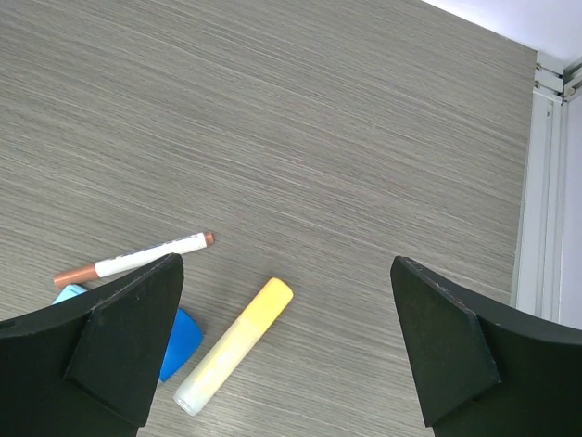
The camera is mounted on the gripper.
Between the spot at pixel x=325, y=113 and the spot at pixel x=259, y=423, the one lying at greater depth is the spot at pixel x=325, y=113.
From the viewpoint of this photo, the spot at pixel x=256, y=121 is 35.2 centimeters away.
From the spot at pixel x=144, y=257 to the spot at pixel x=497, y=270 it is 32.6 centimeters.
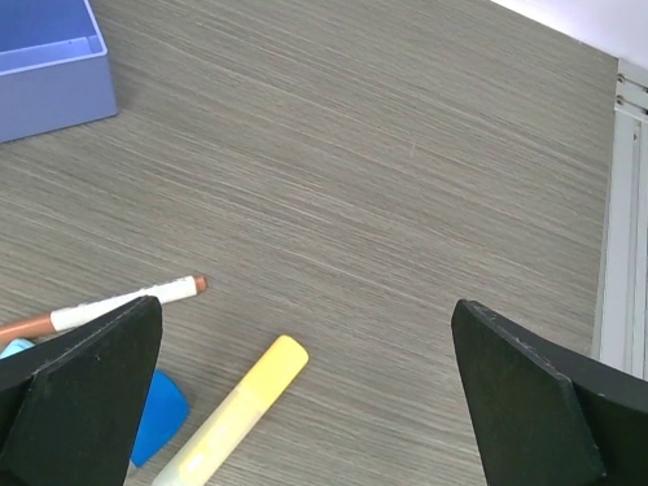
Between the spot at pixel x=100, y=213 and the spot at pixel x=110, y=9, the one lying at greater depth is the spot at pixel x=110, y=9.
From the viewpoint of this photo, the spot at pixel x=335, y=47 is 43.1 centimeters away.
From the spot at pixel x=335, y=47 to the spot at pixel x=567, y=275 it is 26.6 centimeters.
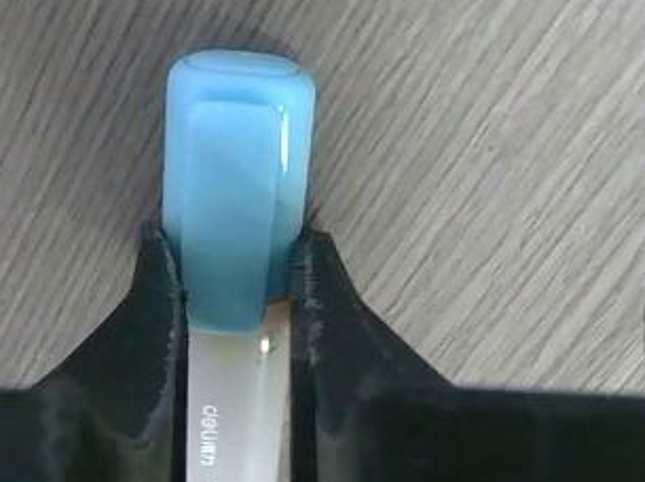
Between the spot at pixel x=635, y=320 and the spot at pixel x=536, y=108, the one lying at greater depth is the spot at pixel x=635, y=320.
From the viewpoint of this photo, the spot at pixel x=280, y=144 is 12.2 centimeters away.
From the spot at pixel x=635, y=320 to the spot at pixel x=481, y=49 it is 6.4 centimeters.
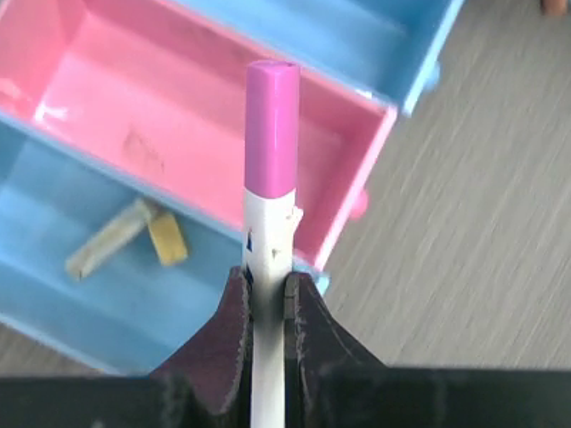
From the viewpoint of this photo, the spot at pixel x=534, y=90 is 31.7 centimeters away.
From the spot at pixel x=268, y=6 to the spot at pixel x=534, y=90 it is 15.8 centimeters.
